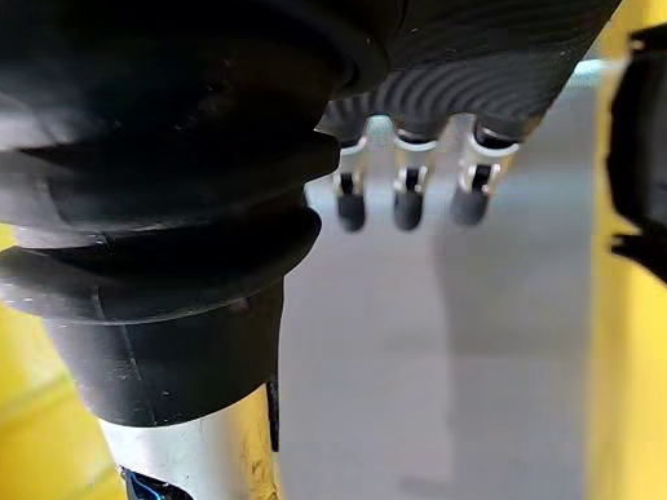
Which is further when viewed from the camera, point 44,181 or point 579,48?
point 579,48

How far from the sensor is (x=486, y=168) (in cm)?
16.4

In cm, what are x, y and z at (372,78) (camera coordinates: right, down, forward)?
(0.8, -3.4, 7.9)

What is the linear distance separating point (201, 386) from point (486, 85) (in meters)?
0.099

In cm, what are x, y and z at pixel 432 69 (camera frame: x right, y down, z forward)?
(2.3, -4.2, 9.2)

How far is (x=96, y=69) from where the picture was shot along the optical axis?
0.046 meters

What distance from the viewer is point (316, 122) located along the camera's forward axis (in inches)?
2.83

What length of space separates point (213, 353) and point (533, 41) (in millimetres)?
92

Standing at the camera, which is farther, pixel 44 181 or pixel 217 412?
pixel 217 412

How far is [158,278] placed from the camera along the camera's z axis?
6.1 cm

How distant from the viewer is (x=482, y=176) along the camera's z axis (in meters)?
0.168

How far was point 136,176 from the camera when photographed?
0.171ft

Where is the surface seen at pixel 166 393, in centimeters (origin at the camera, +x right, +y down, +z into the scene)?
(-3.4, 2.9, 8.0)

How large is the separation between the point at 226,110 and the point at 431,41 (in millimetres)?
49

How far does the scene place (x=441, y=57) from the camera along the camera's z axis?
0.088 m

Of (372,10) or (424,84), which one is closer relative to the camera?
(372,10)

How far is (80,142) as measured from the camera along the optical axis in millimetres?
51

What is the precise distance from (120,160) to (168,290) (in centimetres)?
2.0

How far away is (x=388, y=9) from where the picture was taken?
66mm

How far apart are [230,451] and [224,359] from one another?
0.087 feet

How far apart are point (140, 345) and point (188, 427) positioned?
0.024m
